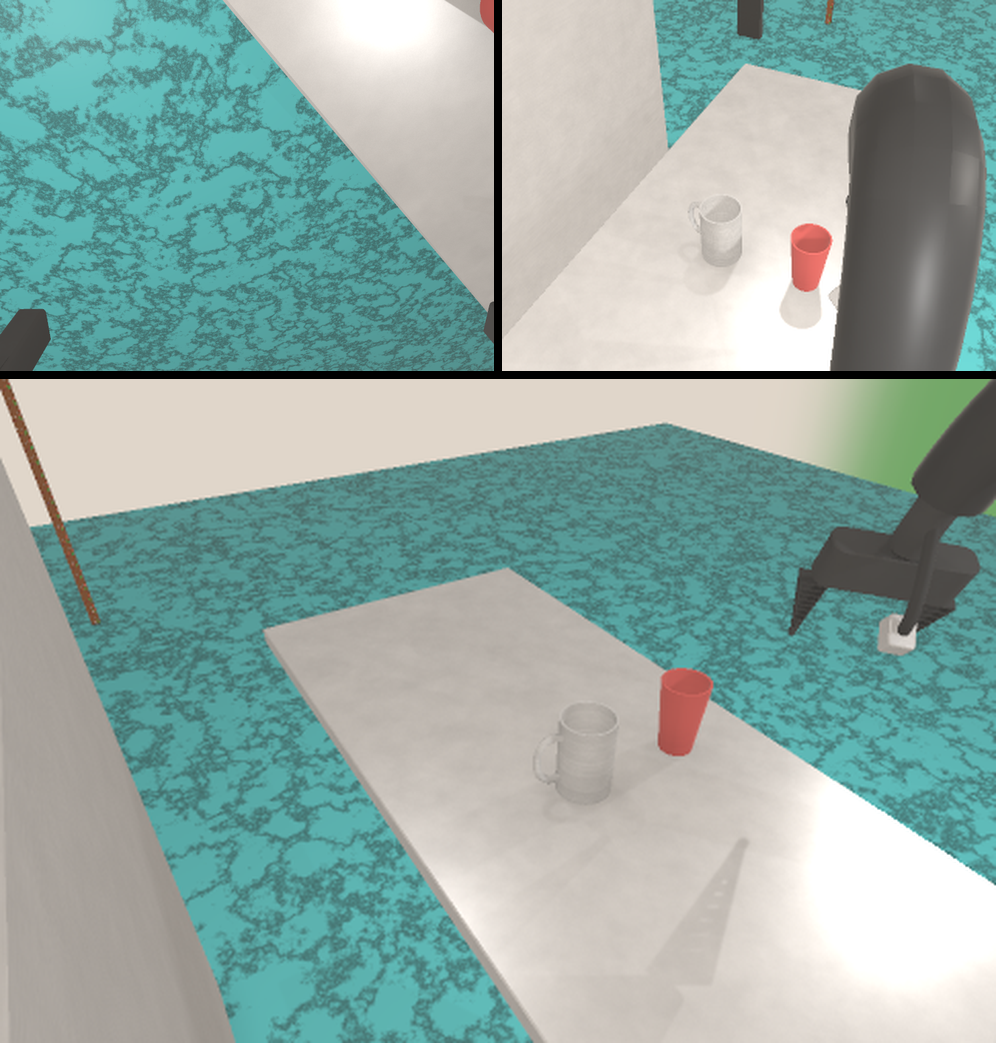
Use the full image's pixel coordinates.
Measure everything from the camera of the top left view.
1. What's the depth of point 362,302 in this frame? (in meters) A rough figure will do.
2.14 m
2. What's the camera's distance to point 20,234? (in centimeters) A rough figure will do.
151 cm
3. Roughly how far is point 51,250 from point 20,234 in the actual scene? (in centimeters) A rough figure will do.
12 cm
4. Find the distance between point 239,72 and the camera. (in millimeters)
1236 mm
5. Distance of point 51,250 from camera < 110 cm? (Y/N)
N
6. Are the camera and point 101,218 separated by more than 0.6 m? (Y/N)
Y
